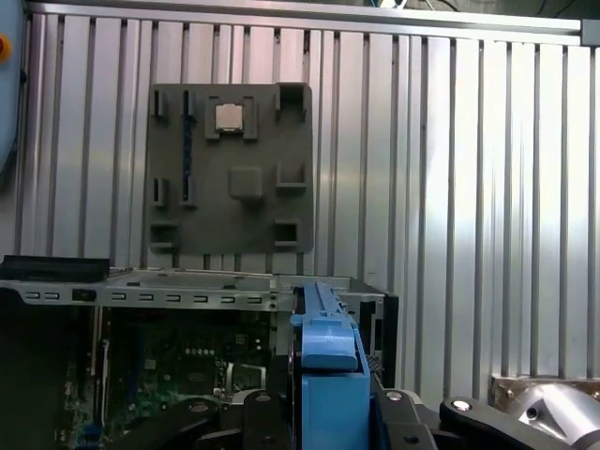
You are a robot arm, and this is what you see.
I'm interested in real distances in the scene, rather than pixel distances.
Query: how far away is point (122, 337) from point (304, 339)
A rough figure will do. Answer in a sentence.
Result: The distance is about 355 mm.
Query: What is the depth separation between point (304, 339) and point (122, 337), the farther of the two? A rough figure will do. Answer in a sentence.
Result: It's 284 mm deeper.
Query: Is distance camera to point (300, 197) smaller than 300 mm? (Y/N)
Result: N
